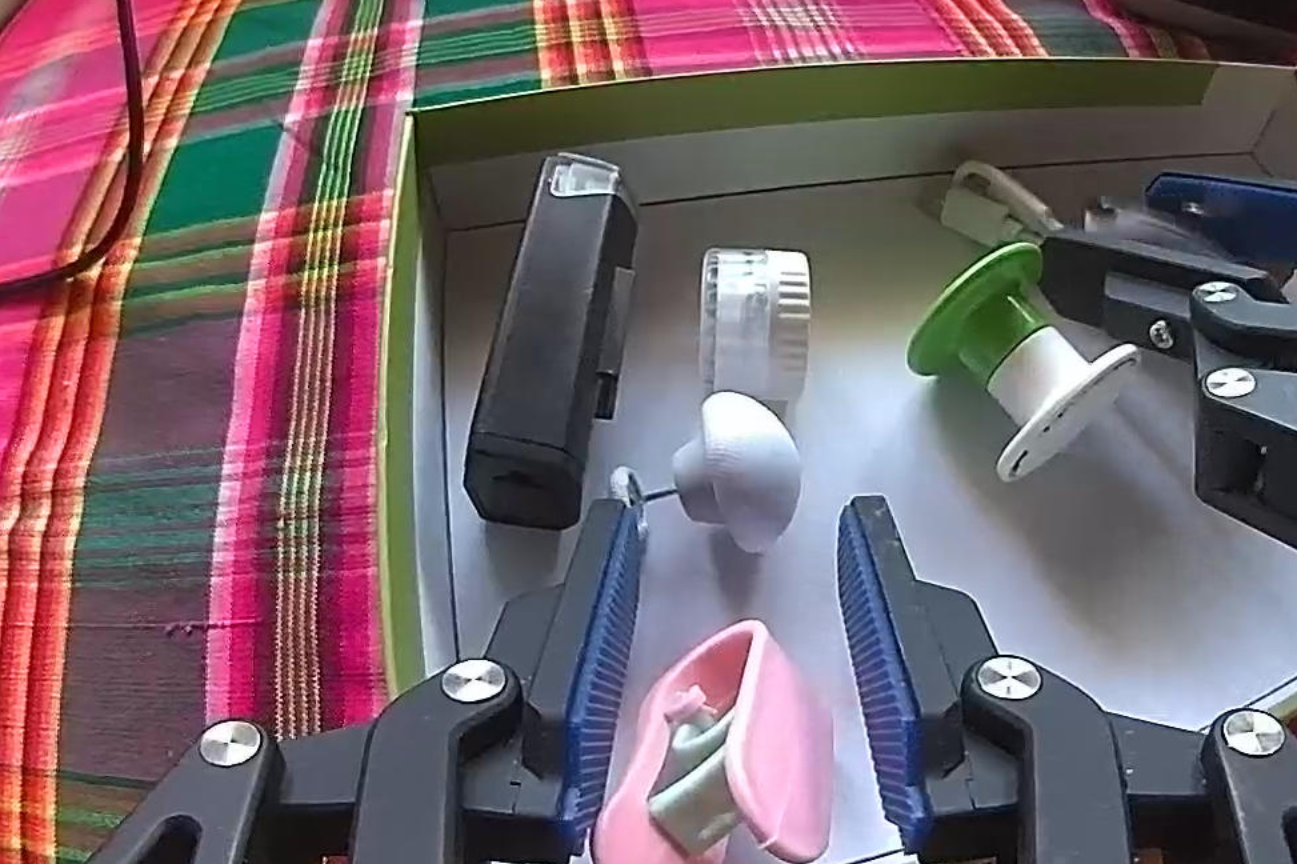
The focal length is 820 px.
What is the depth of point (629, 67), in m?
0.22
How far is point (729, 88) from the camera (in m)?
0.17
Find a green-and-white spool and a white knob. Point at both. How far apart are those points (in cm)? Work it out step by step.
Green-and-white spool: at (1003, 355), depth ≈ 14.1 cm
White knob: at (736, 468), depth ≈ 12.2 cm
Difference in the image plane ≈ 5.0 cm
Depth difference = 14.1 - 12.2 = 1.9 cm
Straight-line distance = √(difference in the image plane² + depth difference²) = √(5.0² + 1.9²) = 5.3 cm
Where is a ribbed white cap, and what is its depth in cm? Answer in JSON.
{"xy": [756, 315], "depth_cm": 13.8}
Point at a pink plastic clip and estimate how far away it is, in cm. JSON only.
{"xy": [723, 768], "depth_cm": 8.4}
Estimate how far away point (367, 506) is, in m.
0.14
